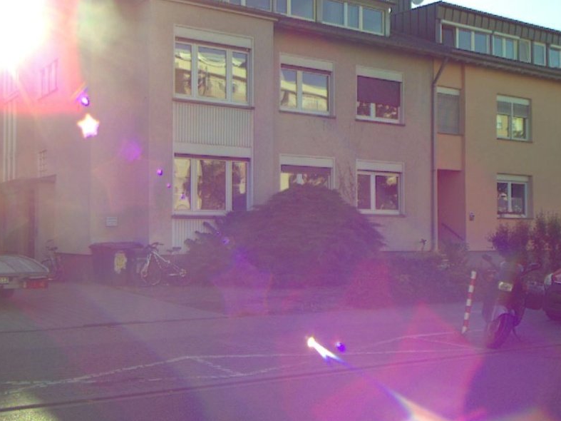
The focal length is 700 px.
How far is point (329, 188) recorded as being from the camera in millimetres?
20744

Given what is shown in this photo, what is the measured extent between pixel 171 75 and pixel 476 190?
42.1ft

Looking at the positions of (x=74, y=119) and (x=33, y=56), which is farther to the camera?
(x=33, y=56)

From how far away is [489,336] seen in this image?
402 inches

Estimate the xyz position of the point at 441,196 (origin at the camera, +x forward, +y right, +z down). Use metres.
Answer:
(28.14, 6.18, -0.52)

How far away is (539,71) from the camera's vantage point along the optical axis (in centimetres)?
2997

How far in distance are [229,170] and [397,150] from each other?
679 cm

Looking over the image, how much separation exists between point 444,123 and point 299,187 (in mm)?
9425

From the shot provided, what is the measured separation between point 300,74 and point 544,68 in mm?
10822

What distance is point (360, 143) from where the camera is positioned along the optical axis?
24.5 metres

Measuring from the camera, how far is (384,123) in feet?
82.9

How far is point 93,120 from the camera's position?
18.7m

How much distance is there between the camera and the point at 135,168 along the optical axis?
62.7 ft

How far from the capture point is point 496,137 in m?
28.7

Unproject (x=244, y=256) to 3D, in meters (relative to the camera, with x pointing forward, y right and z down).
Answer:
(18.77, -0.98, 1.19)

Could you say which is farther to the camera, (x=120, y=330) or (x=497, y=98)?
(x=497, y=98)

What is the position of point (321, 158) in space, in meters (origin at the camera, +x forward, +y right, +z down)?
(23.54, 1.28, -1.67)

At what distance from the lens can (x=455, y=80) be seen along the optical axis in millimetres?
27547

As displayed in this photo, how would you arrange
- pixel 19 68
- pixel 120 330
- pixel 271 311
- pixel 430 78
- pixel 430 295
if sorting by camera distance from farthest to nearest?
pixel 430 78 → pixel 19 68 → pixel 430 295 → pixel 271 311 → pixel 120 330

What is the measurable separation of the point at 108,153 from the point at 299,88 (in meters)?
8.60

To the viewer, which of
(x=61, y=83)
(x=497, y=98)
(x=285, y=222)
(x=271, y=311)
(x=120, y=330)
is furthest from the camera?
(x=497, y=98)

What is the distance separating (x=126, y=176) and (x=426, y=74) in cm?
1269

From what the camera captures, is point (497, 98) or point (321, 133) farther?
point (497, 98)
